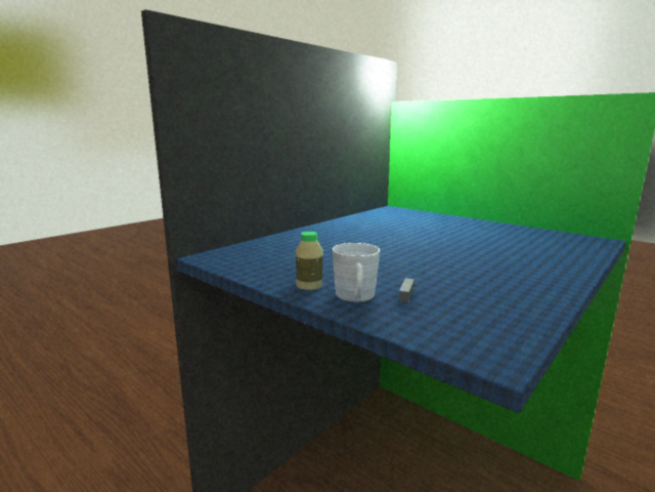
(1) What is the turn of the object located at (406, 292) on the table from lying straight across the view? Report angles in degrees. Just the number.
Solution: 70
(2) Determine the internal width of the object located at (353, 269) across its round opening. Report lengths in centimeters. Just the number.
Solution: 8.2
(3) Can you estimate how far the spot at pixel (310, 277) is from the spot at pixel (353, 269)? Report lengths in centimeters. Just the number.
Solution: 10.5
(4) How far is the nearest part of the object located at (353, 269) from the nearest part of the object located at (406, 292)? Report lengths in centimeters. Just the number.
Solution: 4.4
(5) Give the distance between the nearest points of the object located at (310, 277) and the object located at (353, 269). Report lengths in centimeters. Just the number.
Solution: 3.0
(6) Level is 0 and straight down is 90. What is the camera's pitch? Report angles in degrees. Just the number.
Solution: 16
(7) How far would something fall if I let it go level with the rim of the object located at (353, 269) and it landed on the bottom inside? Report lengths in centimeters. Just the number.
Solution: 8.4
